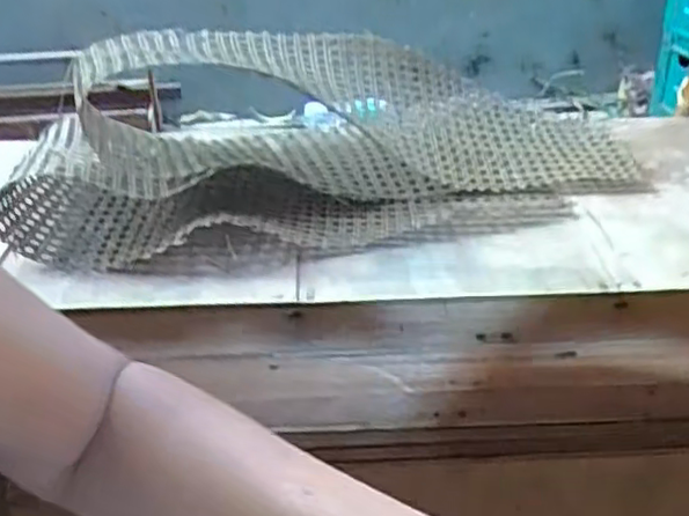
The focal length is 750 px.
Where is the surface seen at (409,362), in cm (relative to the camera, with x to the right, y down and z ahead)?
(6.1, 9.8, 70.4)

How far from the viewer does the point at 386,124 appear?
89.1 centimetres

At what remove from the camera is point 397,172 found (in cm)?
83.8

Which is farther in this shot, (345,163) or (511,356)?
(345,163)

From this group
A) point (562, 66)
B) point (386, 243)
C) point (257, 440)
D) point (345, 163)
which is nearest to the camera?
point (257, 440)

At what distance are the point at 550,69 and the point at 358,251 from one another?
1.713m

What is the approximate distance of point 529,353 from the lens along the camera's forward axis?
27.76 inches

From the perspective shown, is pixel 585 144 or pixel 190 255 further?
pixel 585 144

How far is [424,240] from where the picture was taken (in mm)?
743

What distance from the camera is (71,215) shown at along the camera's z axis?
78.4cm

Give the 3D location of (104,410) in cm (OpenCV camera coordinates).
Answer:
(-10.9, 6.9, 34.1)

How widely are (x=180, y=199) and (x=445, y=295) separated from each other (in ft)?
0.990

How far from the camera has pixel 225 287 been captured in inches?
26.46

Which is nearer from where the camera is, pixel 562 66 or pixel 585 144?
pixel 585 144

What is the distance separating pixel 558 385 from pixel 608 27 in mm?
1736

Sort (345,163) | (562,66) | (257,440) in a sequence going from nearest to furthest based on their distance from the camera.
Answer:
1. (257,440)
2. (345,163)
3. (562,66)

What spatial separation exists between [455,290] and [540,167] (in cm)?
25.0

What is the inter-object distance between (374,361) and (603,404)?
24.8 centimetres

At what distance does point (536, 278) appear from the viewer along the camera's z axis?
0.676m

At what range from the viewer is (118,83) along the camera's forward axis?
1967 millimetres

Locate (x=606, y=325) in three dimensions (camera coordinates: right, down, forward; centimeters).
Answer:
(23.9, 6.2, 68.7)

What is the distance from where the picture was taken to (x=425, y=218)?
761 mm

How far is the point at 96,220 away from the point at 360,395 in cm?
32.6
